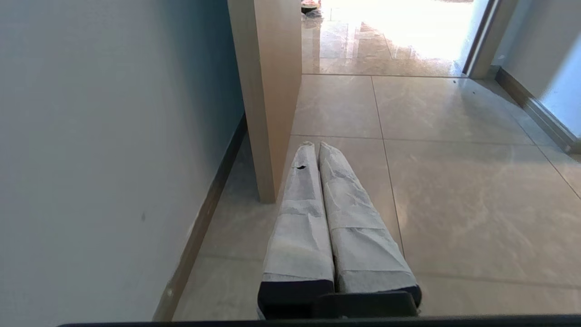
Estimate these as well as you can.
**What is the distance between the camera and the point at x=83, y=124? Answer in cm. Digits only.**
44.4

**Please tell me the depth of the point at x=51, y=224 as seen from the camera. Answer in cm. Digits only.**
40.2

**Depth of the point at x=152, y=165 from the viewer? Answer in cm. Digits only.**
63.8

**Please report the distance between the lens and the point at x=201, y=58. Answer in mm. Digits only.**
859

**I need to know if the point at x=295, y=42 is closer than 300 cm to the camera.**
Yes

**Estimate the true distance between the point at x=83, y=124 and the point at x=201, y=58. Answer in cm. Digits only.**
48.9

